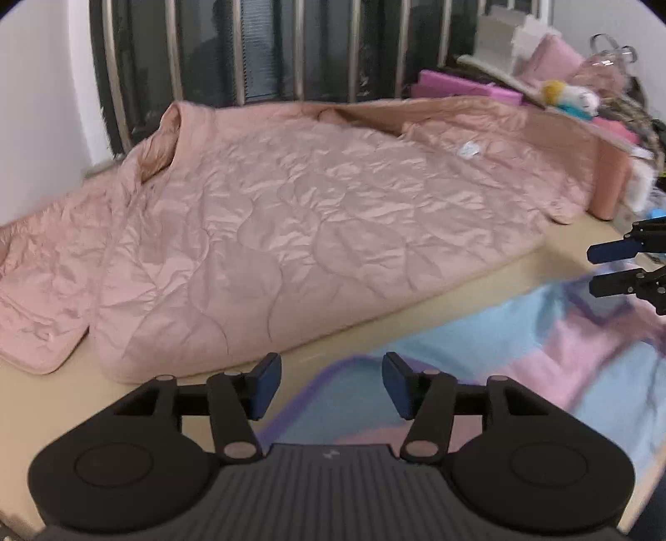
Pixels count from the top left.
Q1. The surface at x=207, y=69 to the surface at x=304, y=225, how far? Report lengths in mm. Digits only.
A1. 505

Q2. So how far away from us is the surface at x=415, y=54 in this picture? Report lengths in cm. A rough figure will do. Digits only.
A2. 63

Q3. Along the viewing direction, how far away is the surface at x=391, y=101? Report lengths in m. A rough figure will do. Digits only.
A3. 0.51

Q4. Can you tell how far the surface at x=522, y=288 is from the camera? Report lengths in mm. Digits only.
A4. 261

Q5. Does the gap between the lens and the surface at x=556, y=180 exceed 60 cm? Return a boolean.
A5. False

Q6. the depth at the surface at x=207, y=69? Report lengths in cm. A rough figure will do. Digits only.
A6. 51

